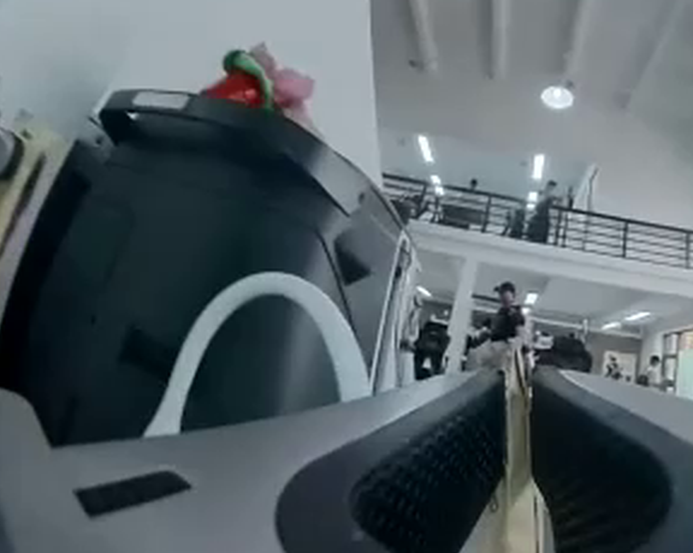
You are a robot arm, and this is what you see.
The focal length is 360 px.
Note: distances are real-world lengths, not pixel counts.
The estimated distance from the spot at pixel (480, 198) to the spot at pixel (451, 54) is 3.2 m.
Looking through the camera, the spot at pixel (557, 224) is about 5.9 m away.
Of the spot at pixel (436, 58) and the spot at pixel (583, 37), the more remote from the camera is the spot at pixel (436, 58).
Seen from the camera, the spot at pixel (427, 99) lies at a depth of 7.1 m.
The spot at pixel (634, 304) lies at roughly 6.0 m from the camera.
The segment joining the spot at pixel (427, 99) and the spot at pixel (583, 37) has a length of 3.6 m.
The estimated depth of the spot at pixel (451, 54) from the camera is 6.5 m.
